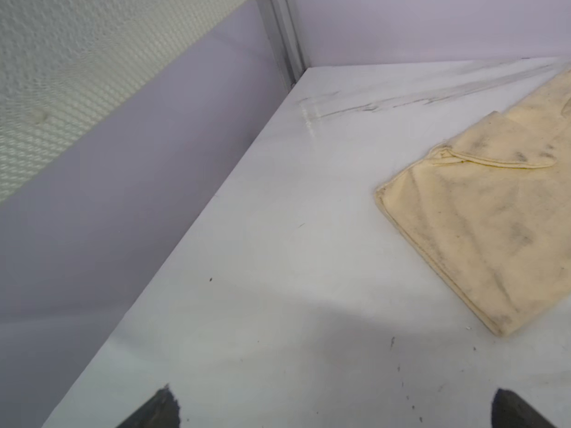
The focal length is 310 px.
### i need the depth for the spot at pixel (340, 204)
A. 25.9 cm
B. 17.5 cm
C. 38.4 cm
A.

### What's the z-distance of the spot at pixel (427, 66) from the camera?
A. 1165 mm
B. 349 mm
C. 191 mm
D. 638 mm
B.

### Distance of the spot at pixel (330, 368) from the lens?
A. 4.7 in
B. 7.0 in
B.

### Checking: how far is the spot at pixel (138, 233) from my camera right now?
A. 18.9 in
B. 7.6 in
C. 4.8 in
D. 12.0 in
D.

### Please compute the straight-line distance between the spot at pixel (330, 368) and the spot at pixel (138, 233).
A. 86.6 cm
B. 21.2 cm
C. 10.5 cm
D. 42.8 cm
B.

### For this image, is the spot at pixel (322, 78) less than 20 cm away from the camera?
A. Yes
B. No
B.

